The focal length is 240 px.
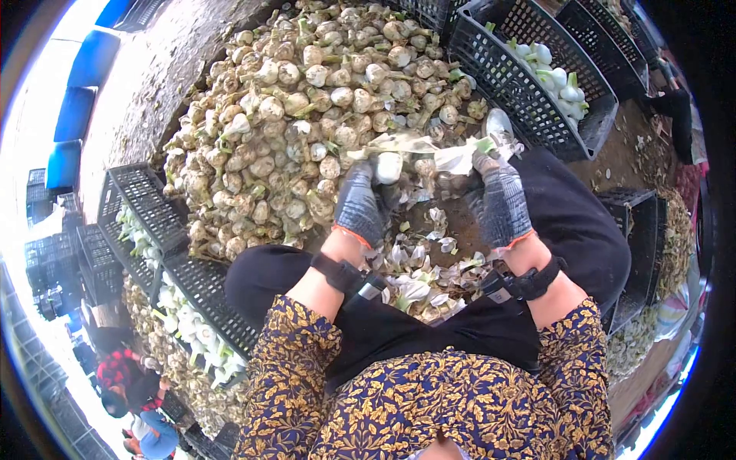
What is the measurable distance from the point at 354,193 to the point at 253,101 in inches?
15.81

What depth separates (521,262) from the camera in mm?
213

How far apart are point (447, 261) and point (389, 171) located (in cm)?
42.0

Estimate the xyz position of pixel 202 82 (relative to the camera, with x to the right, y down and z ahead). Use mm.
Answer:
(-557, -533, 595)

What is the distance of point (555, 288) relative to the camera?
0.189m

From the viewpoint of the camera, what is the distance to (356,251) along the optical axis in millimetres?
294

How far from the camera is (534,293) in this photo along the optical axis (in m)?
0.207

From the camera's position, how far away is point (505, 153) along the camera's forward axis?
1.505 feet

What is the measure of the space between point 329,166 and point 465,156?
0.356 meters

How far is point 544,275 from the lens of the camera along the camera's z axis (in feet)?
0.646

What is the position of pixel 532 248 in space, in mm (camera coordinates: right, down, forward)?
(189, 20, 199)

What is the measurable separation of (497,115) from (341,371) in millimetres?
692

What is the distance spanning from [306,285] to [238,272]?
4.43 inches

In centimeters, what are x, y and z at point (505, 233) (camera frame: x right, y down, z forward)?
(15.7, 0.4, 21.1)

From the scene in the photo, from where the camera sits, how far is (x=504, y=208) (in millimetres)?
205

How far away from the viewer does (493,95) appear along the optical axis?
48.3cm

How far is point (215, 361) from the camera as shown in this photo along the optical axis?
1.923 ft

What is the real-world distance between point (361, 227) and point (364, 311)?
166mm
